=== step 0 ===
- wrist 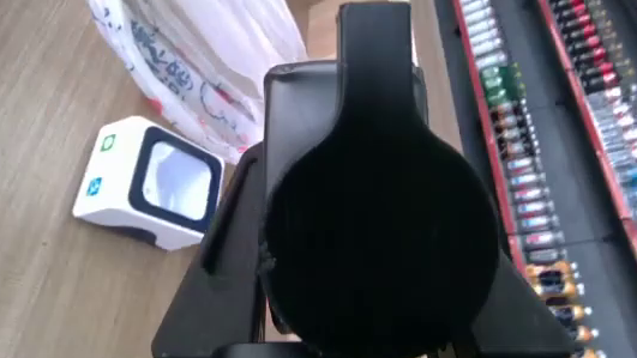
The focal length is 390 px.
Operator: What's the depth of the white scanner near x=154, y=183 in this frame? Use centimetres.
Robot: I'd say 34.5 centimeters.
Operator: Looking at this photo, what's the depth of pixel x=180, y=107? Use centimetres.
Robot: Somewhere near 41.0 centimeters.
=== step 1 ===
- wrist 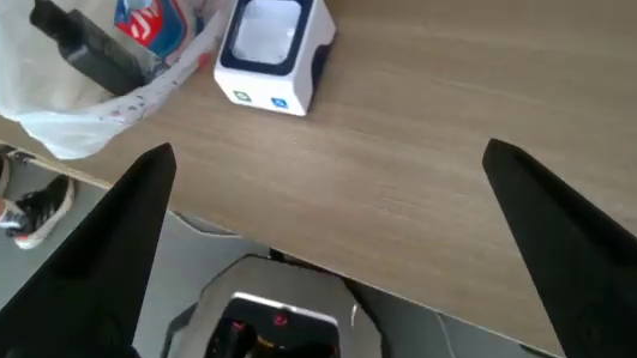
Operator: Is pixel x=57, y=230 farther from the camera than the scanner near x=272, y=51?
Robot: Yes.
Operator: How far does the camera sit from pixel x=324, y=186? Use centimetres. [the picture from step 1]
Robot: 39.3 centimeters from the camera.
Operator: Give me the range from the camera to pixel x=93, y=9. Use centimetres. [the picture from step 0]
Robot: Depth: 37.5 centimeters.
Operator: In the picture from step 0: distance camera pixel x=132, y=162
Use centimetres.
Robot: Close to 33.1 centimeters.
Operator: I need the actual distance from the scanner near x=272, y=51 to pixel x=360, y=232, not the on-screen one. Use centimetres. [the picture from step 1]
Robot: Estimated: 19.4 centimeters.
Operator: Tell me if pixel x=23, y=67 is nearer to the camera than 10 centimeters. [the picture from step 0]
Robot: No.
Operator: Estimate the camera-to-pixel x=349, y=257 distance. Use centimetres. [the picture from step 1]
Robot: Roughly 36.7 centimeters from the viewpoint.
